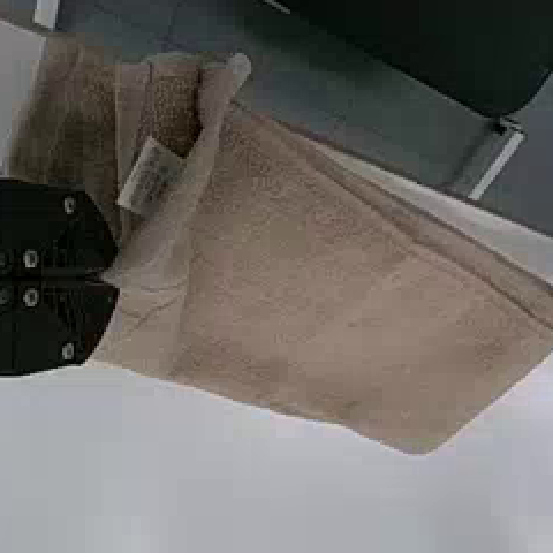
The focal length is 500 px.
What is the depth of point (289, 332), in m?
0.335
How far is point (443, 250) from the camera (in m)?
0.309
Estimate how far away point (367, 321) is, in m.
0.340
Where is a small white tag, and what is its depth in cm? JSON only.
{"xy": [155, 157], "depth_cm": 22.4}
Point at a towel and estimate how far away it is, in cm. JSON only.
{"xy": [316, 305], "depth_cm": 32.5}
